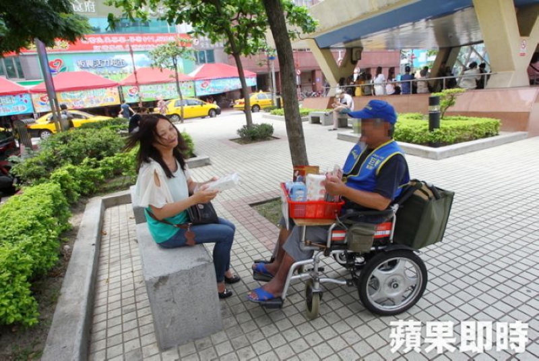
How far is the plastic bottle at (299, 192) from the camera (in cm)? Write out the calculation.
Opposite edges: (297, 181), (297, 201)
True size ≈ 15.2 cm
Size in the image = 201 - 181 = 20 px
Focal length ≈ 340 px
Distance from the camera = focal length * true size / size in the image = 340 * 15.2 / 20 = 258.4 cm
